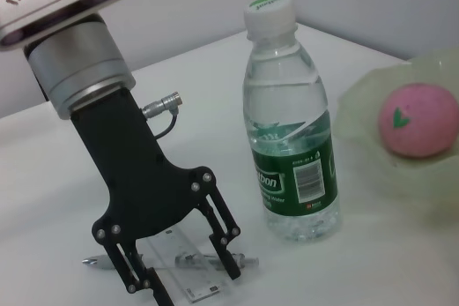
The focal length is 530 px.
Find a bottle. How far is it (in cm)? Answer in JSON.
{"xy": [285, 100], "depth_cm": 35.3}
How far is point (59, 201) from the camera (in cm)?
55.3
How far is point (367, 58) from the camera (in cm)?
69.0
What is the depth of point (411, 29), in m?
0.636
